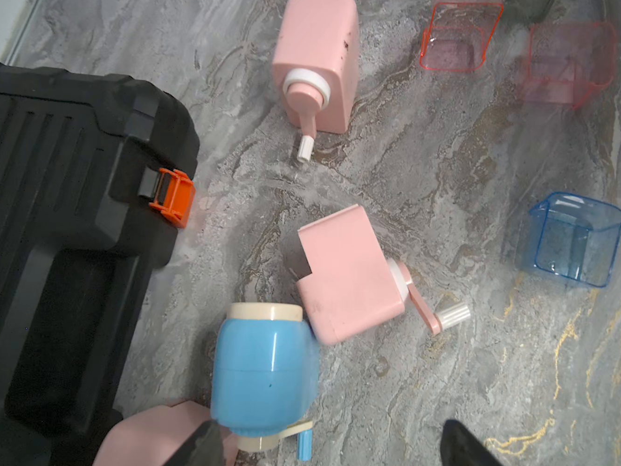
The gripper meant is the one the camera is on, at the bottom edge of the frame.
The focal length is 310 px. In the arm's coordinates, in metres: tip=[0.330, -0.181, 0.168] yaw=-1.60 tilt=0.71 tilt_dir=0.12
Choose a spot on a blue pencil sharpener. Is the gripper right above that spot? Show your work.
Blue pencil sharpener: at (265, 366)
Spot straight below the gripper: (359, 379)
Offset right in the image: about -0.048 m
Offset up in the image: about 0.015 m
Image right, in the arm's axes = (cos(yaw), sin(yaw)) = (cos(-1.60), sin(-1.60)) = (-0.029, -1.000)
Image up, in the arm's axes = (-sin(yaw), cos(yaw)) = (1.000, -0.029)
Move = offset right * image right + offset up * image up = -0.048 * (-0.029, -1.000) + 0.015 * (1.000, -0.029) = (0.016, 0.048) m
New position = tip + move = (0.330, -0.181) + (0.016, 0.048) = (0.346, -0.133) m
Length of the move = sqrt(0.016^2 + 0.048^2) = 0.051 m
Lined up (within 0.02 m)? 0.051 >= 0.02, so no
